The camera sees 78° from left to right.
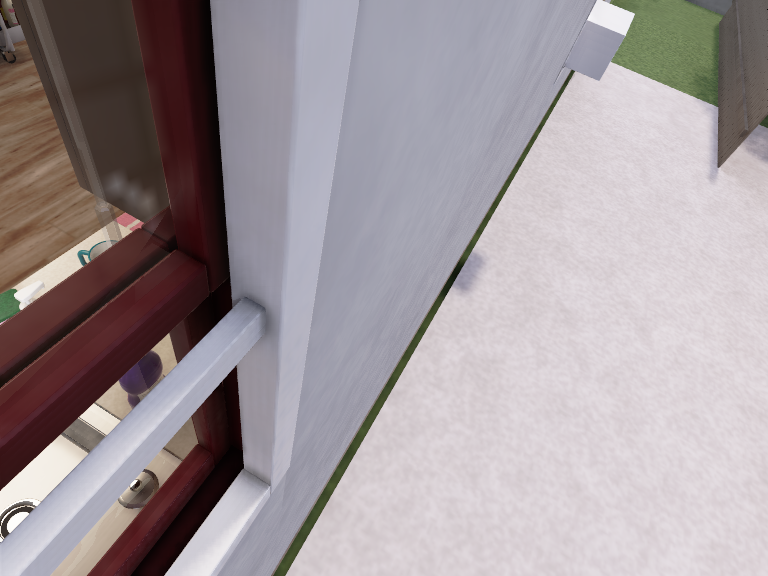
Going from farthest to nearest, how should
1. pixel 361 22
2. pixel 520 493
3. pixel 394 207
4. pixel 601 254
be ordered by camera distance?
1. pixel 601 254
2. pixel 520 493
3. pixel 394 207
4. pixel 361 22

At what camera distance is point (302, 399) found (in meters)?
0.605

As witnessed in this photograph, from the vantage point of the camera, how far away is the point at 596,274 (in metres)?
4.053

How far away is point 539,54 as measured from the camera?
1.175m

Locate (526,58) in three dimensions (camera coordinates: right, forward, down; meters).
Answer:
(0.294, 0.977, -0.474)

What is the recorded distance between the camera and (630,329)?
3.726m

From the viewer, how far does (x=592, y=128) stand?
18.705 feet

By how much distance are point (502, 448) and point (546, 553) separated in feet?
1.908

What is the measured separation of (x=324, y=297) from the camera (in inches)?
18.04

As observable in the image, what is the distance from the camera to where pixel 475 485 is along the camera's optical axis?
270.1 cm

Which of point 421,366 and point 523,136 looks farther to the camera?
point 421,366

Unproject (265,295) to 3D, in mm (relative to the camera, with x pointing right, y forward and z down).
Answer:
(-87, 348, 6)

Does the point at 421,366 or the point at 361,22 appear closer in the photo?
the point at 361,22

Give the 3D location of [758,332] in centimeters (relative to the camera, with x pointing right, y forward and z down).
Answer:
(317.6, 401.1, 37.7)

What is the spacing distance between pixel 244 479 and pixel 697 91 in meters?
8.772

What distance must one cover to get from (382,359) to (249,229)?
111.0 cm

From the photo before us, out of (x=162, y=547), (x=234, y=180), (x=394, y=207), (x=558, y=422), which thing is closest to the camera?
(x=234, y=180)

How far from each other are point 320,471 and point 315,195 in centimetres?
120.0

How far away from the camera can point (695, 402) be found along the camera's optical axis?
11.161 feet

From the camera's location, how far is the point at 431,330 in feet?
10.905

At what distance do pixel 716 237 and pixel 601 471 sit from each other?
3201 millimetres

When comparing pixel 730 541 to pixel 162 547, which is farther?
pixel 730 541

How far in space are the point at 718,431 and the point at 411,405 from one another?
7.206 ft
